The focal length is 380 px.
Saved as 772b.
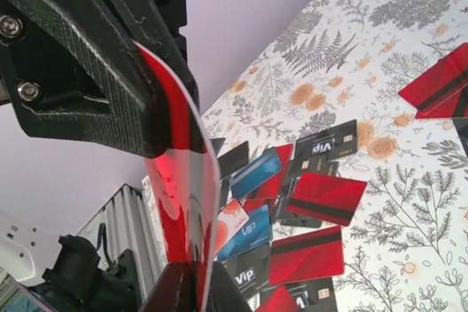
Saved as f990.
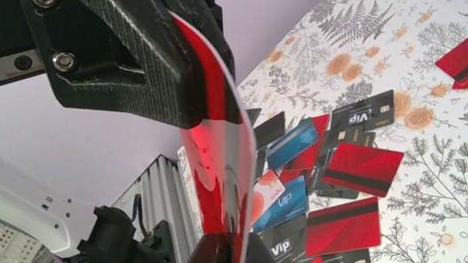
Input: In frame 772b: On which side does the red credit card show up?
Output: right
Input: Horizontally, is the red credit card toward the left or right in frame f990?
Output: right
